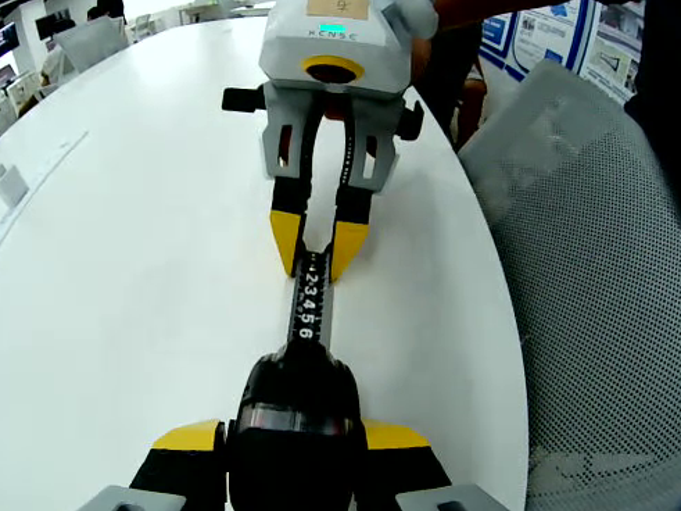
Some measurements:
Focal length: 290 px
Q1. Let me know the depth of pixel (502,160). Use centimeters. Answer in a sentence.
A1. Its depth is about 33.2 cm.

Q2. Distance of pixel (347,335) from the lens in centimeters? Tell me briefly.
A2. 18.9 cm.

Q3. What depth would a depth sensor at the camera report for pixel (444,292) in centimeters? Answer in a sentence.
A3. Its depth is about 22.0 cm.

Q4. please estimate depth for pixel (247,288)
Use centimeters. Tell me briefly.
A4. Roughly 19.9 cm.

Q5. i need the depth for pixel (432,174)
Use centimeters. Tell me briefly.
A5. Depth: 31.7 cm.

